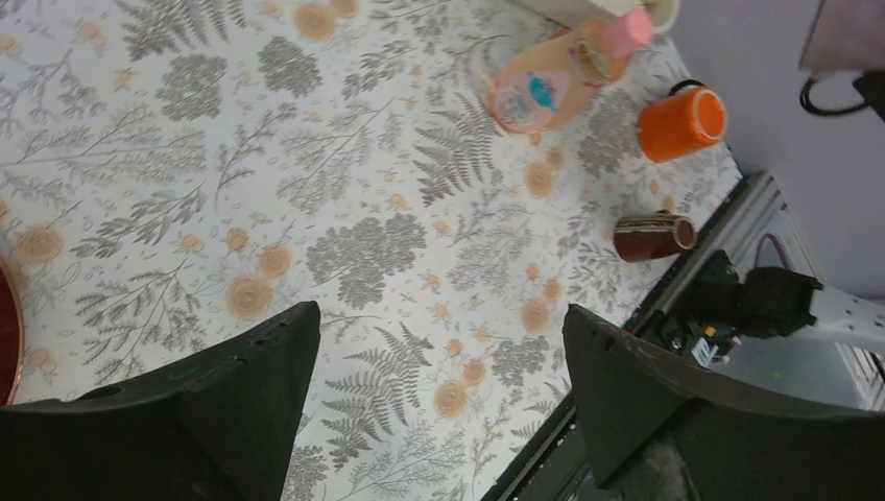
1. Tell me how wide the mug at (655, 235) is. Give it in cm. Answer in a sentence.
To fit around the mug at (655, 235), the fingers should spread 5.6 centimetres.
2. Let me know the depth of the mug at (655, 235). Give it in cm. Answer in a sentence.
The mug at (655, 235) appears at a camera distance of 56.9 centimetres.
